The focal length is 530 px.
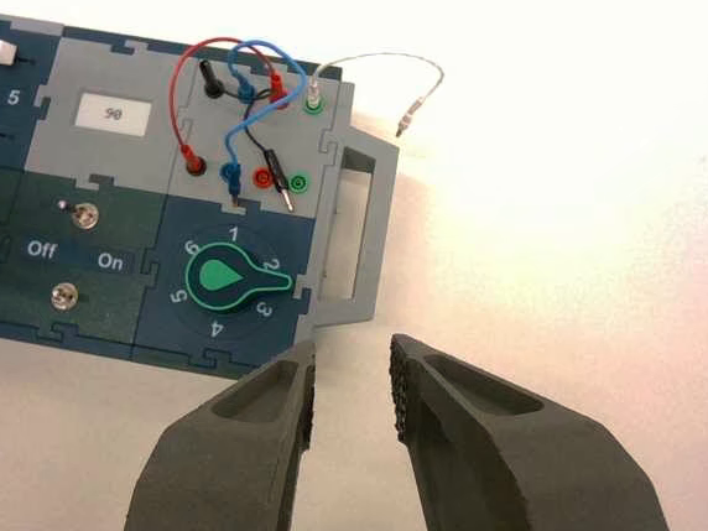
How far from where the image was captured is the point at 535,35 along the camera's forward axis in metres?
0.465

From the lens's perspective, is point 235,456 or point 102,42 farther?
point 102,42

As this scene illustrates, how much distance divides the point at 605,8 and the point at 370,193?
0.303 metres

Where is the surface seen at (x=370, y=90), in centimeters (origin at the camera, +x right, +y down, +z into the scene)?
(1.3, -14.6, 44.2)

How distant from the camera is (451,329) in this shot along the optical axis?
42.3cm

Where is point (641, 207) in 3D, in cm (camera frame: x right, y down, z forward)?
(23.8, -4.8, 45.2)

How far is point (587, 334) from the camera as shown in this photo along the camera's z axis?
1.417 feet

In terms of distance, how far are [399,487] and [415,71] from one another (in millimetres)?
336

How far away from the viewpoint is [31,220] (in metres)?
0.333

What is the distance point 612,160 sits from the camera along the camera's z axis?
456mm

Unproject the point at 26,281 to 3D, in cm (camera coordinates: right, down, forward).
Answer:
(-21.3, 1.0, 32.6)

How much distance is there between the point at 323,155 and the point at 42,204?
0.190 meters

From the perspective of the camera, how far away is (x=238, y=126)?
0.336m

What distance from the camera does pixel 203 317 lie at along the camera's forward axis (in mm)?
330

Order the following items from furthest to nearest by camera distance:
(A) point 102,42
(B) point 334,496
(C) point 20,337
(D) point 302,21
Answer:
(D) point 302,21 > (B) point 334,496 > (A) point 102,42 > (C) point 20,337

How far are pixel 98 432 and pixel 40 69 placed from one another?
262 millimetres

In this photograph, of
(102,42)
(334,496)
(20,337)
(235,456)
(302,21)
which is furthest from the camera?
(302,21)

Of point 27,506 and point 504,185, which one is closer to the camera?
point 27,506

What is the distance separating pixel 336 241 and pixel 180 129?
0.138m

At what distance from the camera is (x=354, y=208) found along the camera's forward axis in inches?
16.03

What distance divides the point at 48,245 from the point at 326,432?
237 mm

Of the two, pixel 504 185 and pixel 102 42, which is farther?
pixel 504 185

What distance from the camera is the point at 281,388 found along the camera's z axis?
0.329ft
